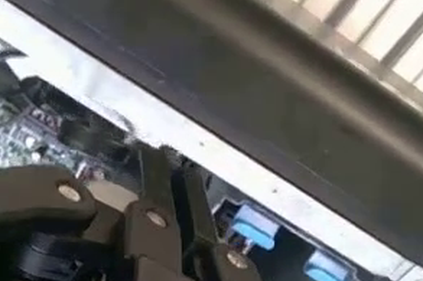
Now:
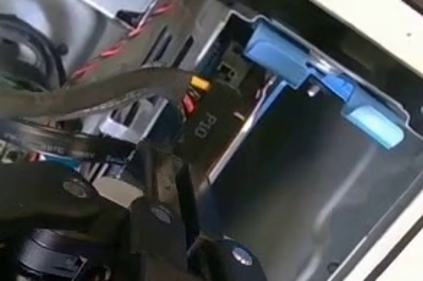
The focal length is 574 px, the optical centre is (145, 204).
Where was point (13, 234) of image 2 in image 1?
on the gripper
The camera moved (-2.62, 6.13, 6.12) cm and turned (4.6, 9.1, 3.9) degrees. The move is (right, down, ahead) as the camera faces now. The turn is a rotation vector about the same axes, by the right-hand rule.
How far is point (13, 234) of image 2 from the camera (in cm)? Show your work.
In image 1: it moves with the camera, so can't triangulate
Estimated depth: about 10.1 cm
